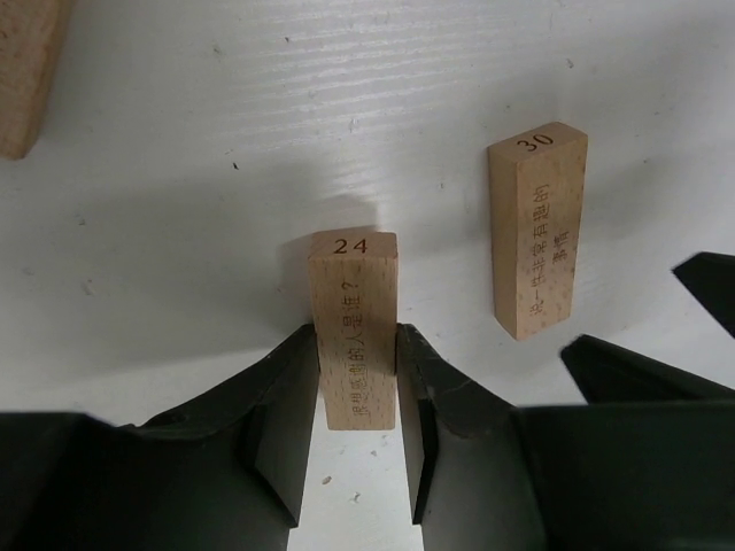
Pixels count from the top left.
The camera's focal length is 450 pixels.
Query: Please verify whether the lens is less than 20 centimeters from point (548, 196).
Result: yes
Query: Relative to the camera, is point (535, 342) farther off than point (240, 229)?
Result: yes
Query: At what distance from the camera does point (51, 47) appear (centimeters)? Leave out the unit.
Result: 7.7
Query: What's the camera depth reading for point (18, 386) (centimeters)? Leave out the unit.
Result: 12.3
